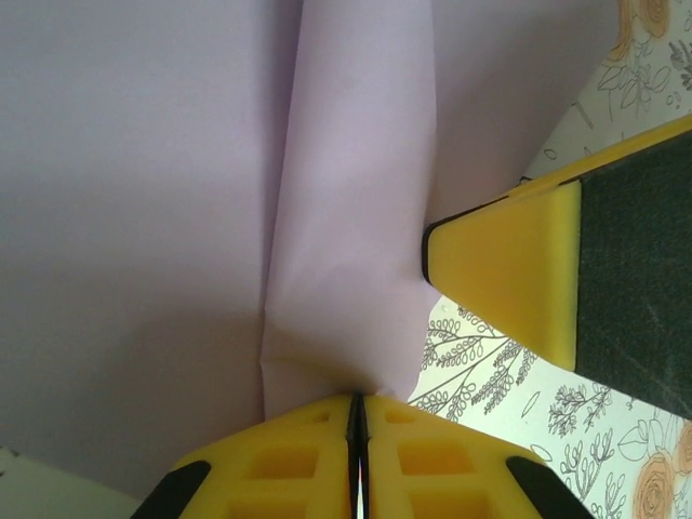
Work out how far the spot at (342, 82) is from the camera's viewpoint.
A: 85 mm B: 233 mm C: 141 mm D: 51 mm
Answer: A
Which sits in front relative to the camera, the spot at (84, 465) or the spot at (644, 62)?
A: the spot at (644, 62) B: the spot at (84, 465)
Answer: B
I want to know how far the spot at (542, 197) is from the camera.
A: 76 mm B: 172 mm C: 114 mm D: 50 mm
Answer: A
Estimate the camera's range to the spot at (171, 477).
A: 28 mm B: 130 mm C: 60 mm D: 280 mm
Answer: C
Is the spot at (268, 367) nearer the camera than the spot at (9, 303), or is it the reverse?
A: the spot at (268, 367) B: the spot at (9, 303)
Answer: B
